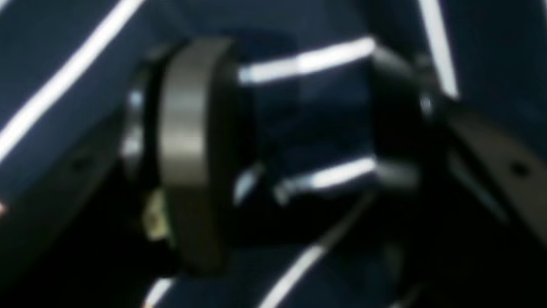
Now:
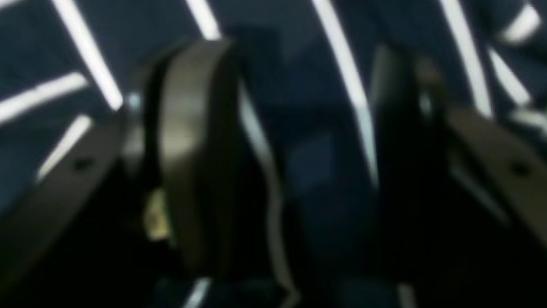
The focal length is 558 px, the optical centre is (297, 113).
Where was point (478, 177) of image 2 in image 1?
on the gripper
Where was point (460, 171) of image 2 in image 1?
on the gripper
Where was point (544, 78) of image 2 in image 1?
out of view
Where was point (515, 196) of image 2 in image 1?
on the gripper
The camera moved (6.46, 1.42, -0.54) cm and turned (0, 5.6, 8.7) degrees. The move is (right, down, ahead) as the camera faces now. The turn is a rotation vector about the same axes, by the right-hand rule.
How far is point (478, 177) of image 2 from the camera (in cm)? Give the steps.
In image 1: it moves with the camera, so can't triangulate
Depth ≈ 8.2 cm
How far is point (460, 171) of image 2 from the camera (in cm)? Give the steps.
In image 1: it moves with the camera, so can't triangulate
Depth ≈ 8.5 cm
